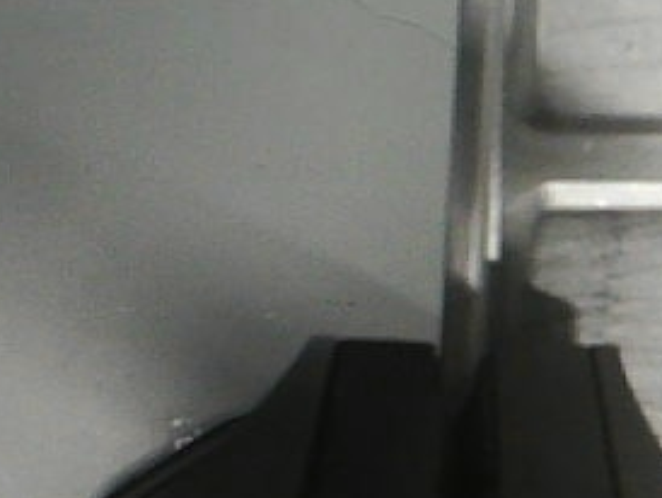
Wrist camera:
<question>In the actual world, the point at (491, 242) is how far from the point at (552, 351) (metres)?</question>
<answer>0.034 m</answer>
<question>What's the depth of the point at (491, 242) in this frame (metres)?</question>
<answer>0.143 m</answer>
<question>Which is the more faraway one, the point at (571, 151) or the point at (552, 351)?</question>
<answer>the point at (571, 151)</answer>
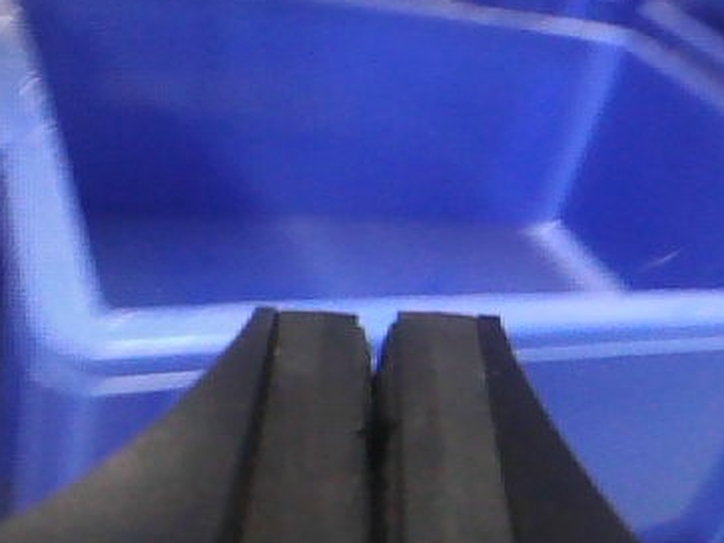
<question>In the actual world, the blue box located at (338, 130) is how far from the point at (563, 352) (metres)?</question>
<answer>0.346 m</answer>
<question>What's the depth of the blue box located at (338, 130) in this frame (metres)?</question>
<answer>0.674 m</answer>
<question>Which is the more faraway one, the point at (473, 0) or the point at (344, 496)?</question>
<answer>the point at (473, 0)</answer>
